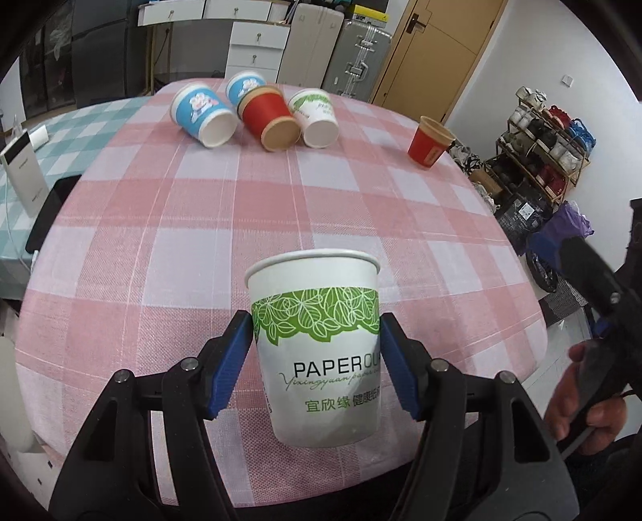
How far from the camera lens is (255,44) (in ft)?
3.934

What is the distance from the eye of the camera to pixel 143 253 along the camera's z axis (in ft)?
0.659

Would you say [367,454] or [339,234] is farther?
[339,234]

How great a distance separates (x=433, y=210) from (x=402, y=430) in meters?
0.337

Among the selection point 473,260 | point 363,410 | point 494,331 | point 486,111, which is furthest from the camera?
point 486,111

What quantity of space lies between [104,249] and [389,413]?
1.015ft

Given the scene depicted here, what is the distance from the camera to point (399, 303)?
0.245 meters

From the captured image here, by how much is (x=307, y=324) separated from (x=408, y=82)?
8.733 ft

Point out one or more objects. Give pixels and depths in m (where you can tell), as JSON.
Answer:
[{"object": "green leaf band", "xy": [317, 312]}, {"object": "red cup", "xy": [429, 142], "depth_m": 0.410}]

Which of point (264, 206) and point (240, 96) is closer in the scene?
point (264, 206)

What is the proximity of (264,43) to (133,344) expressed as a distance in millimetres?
1819

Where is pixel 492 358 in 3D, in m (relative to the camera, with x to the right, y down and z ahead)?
(0.225, 0.137, 0.230)

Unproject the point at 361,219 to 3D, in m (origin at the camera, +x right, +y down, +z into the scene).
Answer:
(0.061, -0.040, 0.310)

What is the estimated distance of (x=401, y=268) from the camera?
27.7 centimetres

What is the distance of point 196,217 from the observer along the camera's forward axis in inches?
9.54

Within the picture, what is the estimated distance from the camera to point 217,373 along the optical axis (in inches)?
2.85

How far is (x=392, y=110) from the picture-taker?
2.189 meters

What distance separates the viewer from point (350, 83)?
58.80 inches
